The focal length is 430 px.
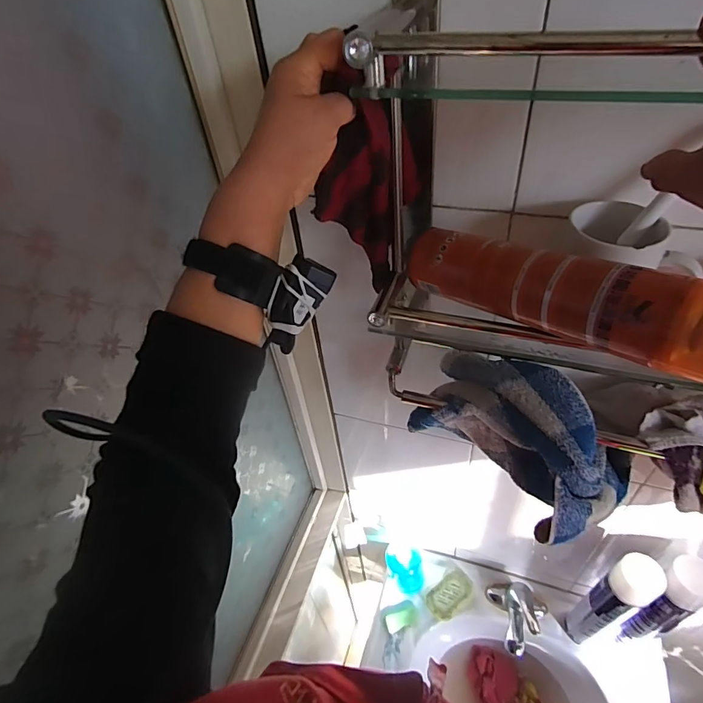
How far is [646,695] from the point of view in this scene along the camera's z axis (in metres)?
0.771

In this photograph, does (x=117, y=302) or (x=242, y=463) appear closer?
(x=117, y=302)

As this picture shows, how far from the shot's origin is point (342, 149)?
13.32 inches

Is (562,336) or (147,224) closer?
(562,336)

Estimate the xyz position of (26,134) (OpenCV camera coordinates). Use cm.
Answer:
(-21.1, -14.2, 29.4)

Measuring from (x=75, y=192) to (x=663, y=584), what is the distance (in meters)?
0.869

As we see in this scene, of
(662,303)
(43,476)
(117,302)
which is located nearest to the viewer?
(662,303)

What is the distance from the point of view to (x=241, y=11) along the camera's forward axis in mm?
386

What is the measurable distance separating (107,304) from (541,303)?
1.167ft

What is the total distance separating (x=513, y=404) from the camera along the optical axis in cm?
42.6

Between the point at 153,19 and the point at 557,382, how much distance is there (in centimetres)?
48.9

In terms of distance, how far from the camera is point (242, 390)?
1.122 feet

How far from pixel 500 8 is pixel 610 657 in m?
1.053

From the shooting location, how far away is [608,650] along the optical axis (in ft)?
2.660

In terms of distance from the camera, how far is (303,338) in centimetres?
64.1

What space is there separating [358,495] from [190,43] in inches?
33.85

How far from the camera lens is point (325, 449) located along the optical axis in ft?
2.704

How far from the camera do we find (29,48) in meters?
0.284

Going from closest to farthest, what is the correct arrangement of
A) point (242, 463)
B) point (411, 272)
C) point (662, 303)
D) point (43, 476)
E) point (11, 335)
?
point (662, 303), point (11, 335), point (43, 476), point (411, 272), point (242, 463)

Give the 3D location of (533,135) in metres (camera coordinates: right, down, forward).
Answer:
(0.163, -0.192, 0.377)

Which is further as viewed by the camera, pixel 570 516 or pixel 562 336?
pixel 570 516

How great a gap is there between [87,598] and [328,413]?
51.9 centimetres

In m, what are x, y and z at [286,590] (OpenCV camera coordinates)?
(-0.116, 0.440, 0.797)
